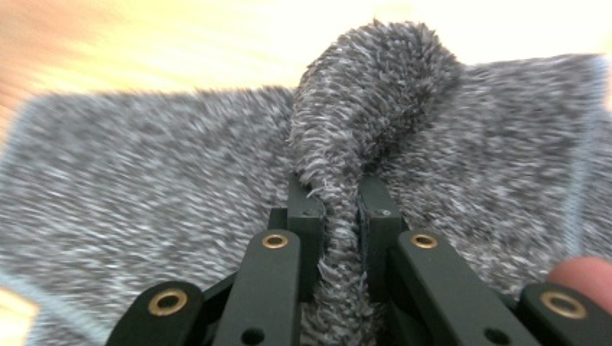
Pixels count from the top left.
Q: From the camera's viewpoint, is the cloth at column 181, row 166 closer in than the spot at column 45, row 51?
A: Yes.
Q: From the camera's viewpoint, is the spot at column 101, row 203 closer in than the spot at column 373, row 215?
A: No.
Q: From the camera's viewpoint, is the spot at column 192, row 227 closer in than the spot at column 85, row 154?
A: Yes.
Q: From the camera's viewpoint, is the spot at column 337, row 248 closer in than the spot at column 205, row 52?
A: Yes.
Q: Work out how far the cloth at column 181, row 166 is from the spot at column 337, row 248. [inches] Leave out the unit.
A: 4.0
